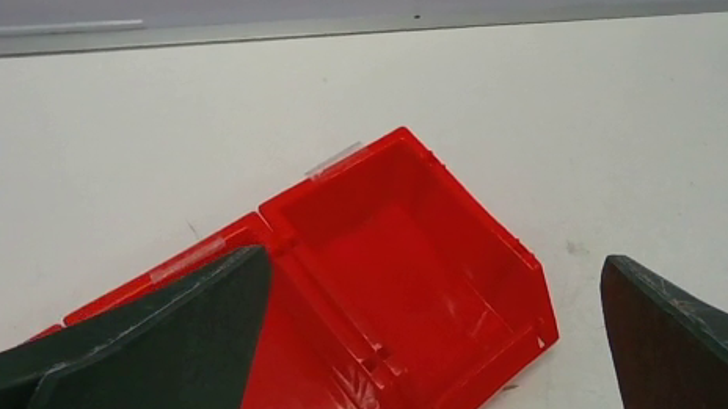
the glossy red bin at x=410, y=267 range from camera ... 46.2 cm.
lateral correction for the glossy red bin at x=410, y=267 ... Left.
